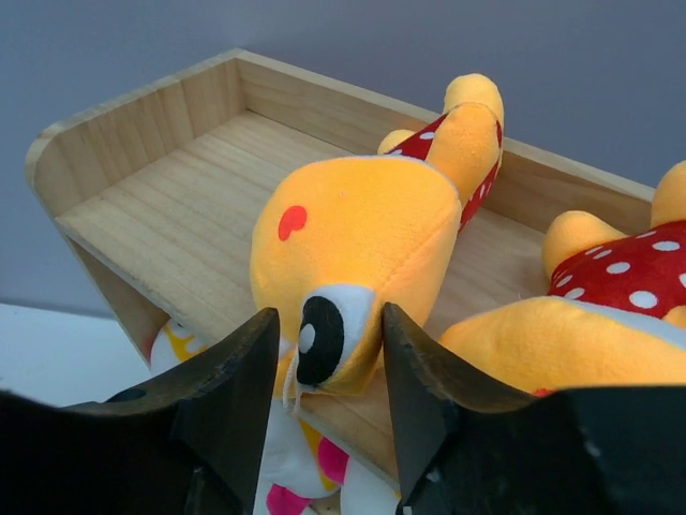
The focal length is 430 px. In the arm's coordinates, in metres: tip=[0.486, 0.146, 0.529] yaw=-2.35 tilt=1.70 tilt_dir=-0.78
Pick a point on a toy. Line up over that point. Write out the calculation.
Toy: at (608, 324)
Going straight down, the gripper lands at: (330, 315)
Gap right in the picture ~ 0.076 m
Gap up in the picture ~ -0.025 m
Picture right, in the arm's axes = (cos(yaw), sin(yaw)) = (cos(-2.35), sin(-2.35)) = (-0.703, -0.711)
Picture up, in the arm's axes = (-sin(yaw), cos(yaw)) = (0.711, -0.703)
Move = gap right * picture right + gap up * picture up = 0.076 * (-0.703, -0.711) + (-0.025) * (0.711, -0.703) = (-0.071, -0.036) m
Goal = tip + move = (0.486, 0.146) + (-0.071, -0.036) = (0.415, 0.110) m
Distance to move = sqrt((-0.071)**2 + (-0.036)**2) = 0.080 m
Lined up already (within 0.02 m)? 0.080 >= 0.02, so no
